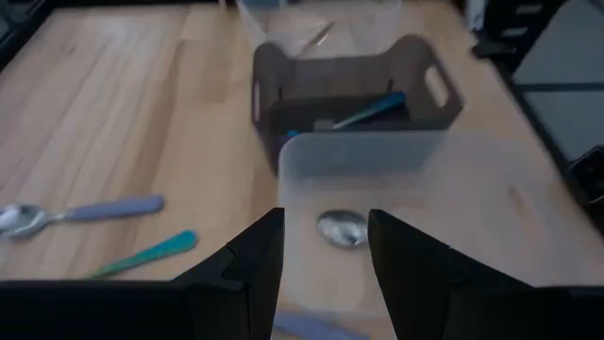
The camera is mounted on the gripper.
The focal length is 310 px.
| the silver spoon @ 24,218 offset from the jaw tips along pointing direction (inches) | 6.5 |
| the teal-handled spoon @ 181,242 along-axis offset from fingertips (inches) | 6.1 |
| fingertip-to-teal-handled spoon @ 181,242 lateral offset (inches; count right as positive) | -5.0 |
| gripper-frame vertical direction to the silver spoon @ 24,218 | down |
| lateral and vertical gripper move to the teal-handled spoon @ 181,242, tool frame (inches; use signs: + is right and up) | [-5.0, -4.2] |
